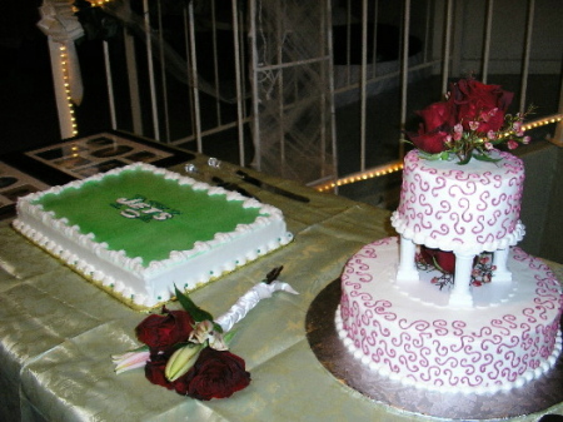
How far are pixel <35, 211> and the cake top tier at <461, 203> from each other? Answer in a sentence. The distance from pixel <35, 211> to the cake top tier at <461, 203> is 0.76m.
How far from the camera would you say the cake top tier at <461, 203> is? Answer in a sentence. The distance from the camera to the cake top tier at <461, 203> is 1.23m.
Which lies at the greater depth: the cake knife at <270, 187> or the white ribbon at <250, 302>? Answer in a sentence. Checking the cake knife at <270, 187> against the white ribbon at <250, 302>, the farther from the camera turns out to be the cake knife.
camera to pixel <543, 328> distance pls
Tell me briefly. Pixel <543, 328> sits 1.25m from the camera.
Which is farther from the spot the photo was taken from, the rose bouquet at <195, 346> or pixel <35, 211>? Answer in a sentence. Of the rose bouquet at <195, 346> and pixel <35, 211>, the camera is farther from pixel <35, 211>.
